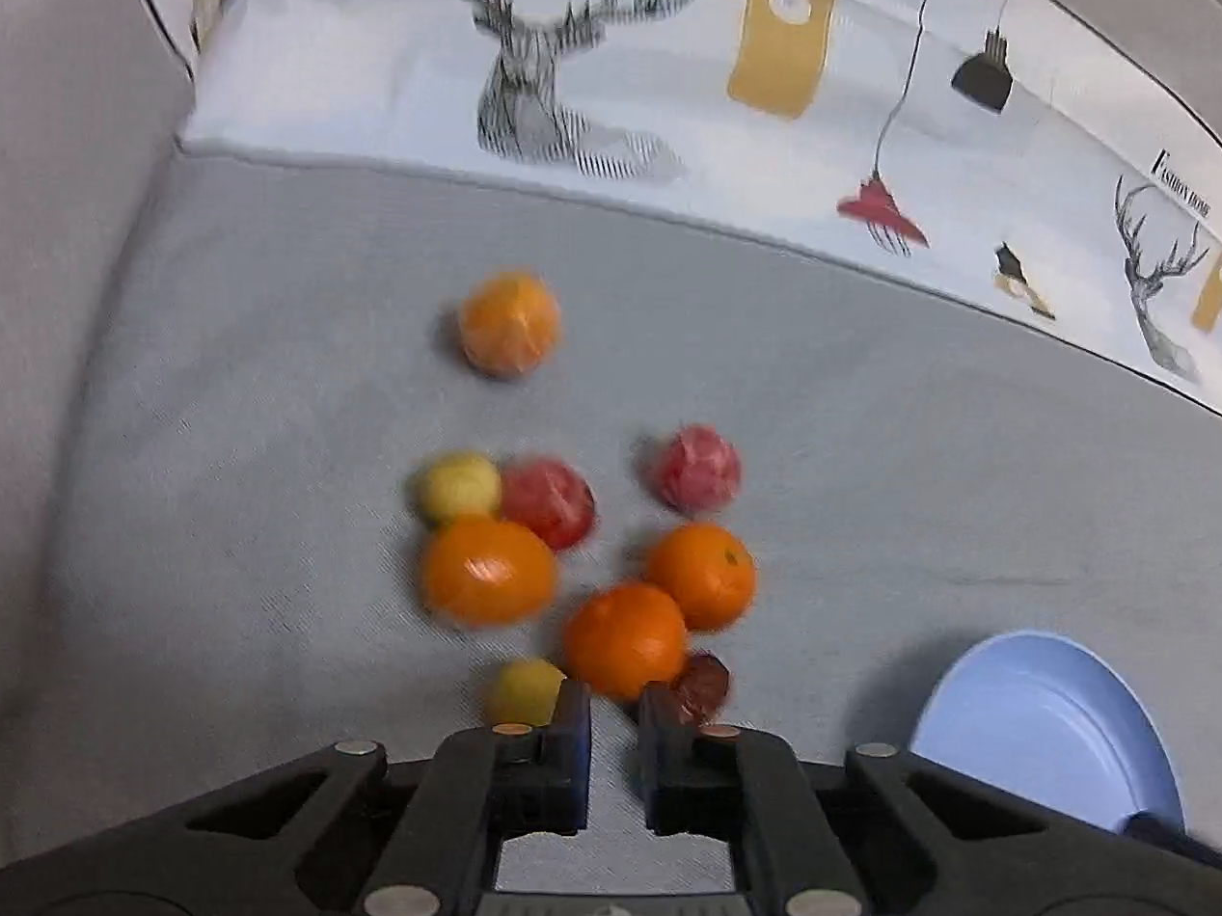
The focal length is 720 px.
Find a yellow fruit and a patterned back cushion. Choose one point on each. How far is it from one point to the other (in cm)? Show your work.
Yellow fruit: at (458, 487), depth ≈ 22.0 cm
Patterned back cushion: at (639, 72), depth ≈ 38.3 cm
Gap in the image plane ≈ 27.3 cm
Depth gap = 38.3 − 22.0 = 16.3 cm
Total distance = √(gap in the image plane² + depth gap²) = √(27.3² + 16.3²) = 31.8 cm
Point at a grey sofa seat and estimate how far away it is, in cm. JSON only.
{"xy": [929, 477], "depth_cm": 33.0}
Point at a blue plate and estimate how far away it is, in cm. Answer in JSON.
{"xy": [1054, 738], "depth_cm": 26.8}
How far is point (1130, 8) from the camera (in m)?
0.364
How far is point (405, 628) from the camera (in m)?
0.212
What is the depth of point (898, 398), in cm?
35.2
